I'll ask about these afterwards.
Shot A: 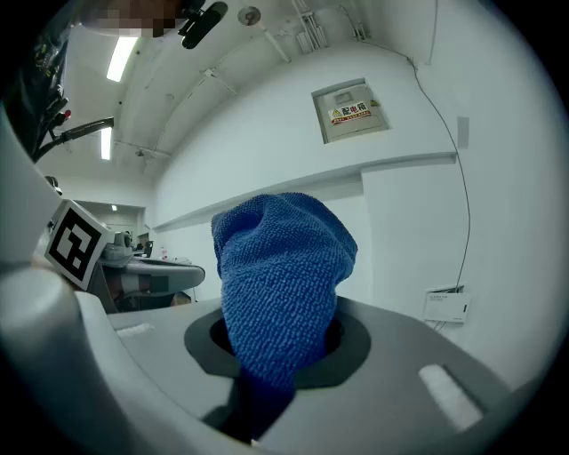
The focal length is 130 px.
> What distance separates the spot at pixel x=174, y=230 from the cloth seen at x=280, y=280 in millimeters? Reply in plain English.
roughly 3297 millimetres
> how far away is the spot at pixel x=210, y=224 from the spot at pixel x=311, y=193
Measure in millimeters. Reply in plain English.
Just about 1385 millimetres.
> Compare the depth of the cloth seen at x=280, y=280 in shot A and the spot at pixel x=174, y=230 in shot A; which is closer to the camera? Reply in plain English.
Closer: the cloth seen at x=280, y=280 in shot A
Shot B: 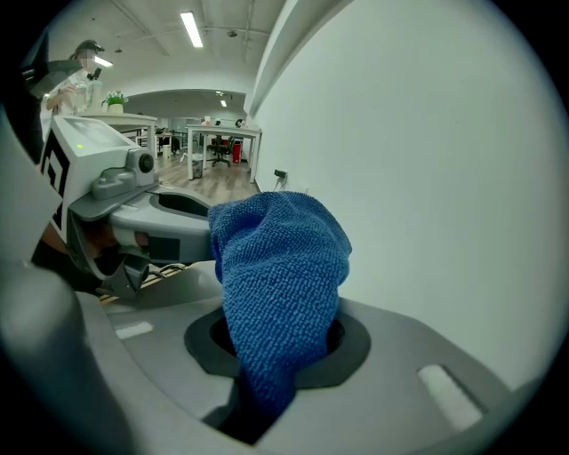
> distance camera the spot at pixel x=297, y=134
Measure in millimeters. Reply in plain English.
I'd say 614 millimetres.
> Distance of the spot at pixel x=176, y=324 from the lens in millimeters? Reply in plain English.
Roughly 46 millimetres from the viewpoint.
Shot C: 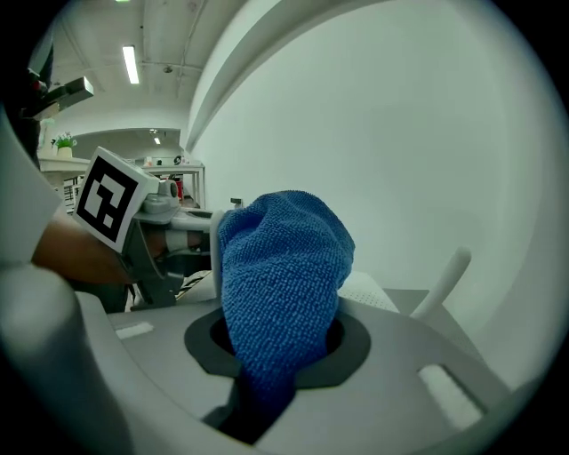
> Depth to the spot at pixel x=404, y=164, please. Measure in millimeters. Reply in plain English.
Roughly 243 millimetres from the viewpoint.
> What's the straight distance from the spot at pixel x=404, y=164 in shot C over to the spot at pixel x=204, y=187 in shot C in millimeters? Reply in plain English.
It's about 2171 millimetres.
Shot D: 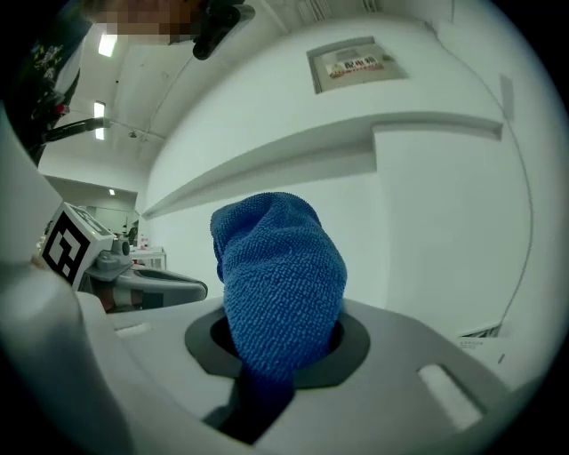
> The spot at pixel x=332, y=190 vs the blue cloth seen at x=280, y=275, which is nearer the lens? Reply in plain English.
The nearer one is the blue cloth seen at x=280, y=275.
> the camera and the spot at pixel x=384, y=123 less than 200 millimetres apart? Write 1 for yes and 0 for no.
0
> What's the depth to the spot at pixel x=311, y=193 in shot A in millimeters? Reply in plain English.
Its depth is about 1022 millimetres.
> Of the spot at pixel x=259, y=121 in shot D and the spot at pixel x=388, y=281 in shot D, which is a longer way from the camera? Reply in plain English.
Probably the spot at pixel x=259, y=121 in shot D.
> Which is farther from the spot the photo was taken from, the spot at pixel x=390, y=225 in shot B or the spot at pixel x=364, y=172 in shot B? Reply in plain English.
The spot at pixel x=364, y=172 in shot B, I'd say.
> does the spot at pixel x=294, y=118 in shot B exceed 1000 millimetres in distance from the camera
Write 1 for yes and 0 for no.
0
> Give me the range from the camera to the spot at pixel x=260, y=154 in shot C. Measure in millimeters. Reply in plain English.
Depth: 659 millimetres.
